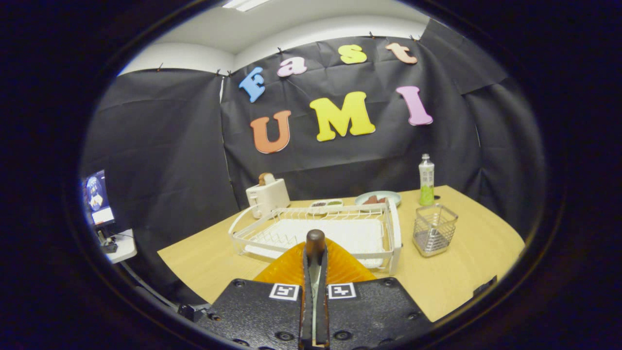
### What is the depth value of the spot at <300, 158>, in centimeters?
96.5 cm.

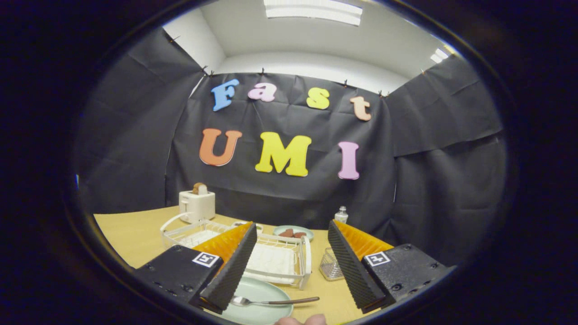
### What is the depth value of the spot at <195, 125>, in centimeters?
89.0 cm.

